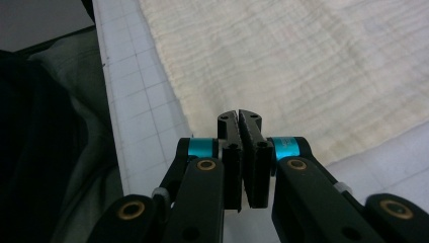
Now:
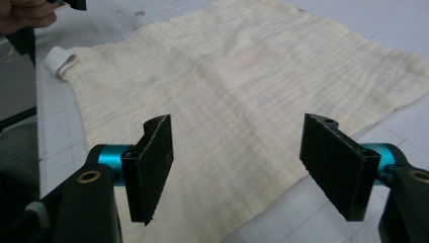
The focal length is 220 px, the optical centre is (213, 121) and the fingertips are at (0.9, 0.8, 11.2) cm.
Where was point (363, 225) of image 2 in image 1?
out of view
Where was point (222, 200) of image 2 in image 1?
[316, 129]
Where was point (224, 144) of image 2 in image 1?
[319, 71]
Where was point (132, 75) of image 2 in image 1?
out of view
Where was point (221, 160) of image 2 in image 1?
[315, 87]
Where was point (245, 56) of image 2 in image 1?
out of view
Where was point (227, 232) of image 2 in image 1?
[333, 159]
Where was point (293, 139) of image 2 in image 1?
[415, 76]
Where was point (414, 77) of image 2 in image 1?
out of view
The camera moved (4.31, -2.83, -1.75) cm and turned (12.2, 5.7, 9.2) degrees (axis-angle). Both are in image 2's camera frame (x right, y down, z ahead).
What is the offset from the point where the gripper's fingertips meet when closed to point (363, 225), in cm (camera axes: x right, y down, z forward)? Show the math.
Match in image 1: out of view, so can't triangulate
Depth: about 12.2 cm
Right of the camera = (x - centre x) * depth / focal length = (363 - 213) * 12.2 / 220 = 8.3 cm
Down from the camera = (y - centre y) * depth / focal length = (225 - 121) * 12.2 / 220 = 5.8 cm
From the fingertips = (right, down, depth) - fingertips = (8.3, 5.8, 12.2) - (0.9, 0.8, 11.2) = (7.4, 5.0, 1.0) cm
Between the fingers? no
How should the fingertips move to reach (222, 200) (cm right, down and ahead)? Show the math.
Match in image 1: (316, 129)
Lens distortion: small
Without the rotation = (316, 129) rotated by (-12.2, -5.7, -9.2) degrees = (296, 161)
Parallax in x = 296 - 222 = 74 px
Pixels from centre = 296 - 213 = 83 px
Depth = (focal length * move right - pixels from centre * move ahead) / parallax = (220 * 4.31 - 83 * (-1.75)) / 74 = (948.2 - (-145.25)) / 74 = 1093.45 / 74 = 14.8 cm
Right of the camera = (x - centre x) * depth / focal length = (222 - 213) * 14.8 / 220 = 0.6 cm
Down from the camera = (y - centre y) * depth / focal length = (200 - 121) * 14.8 / 220 = 5.3 cm
From the fingertips = (right, down, depth) - fingertips = (0.6, 5.3, 14.8) - (0.9, 0.8, 11.2) = (-0.3, 4.5, 3.6) cm
Between the fingers? no
